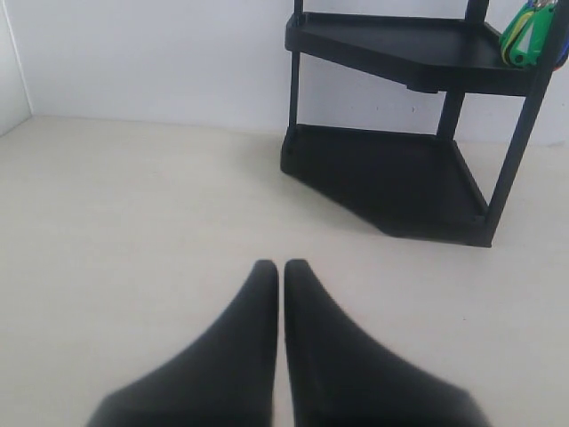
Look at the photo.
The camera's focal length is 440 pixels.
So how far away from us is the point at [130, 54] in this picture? 661 mm
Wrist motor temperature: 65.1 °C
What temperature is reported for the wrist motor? The reported wrist motor temperature is 65.1 °C.
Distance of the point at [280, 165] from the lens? 591 mm
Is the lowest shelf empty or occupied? The lowest shelf is empty.
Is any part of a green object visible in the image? Yes, at the upper right.
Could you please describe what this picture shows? The picture shows a black tiered rack standing on a pale surface against a white wall, with a green object at the upper right and the dark tips of a gripper at the bottom.
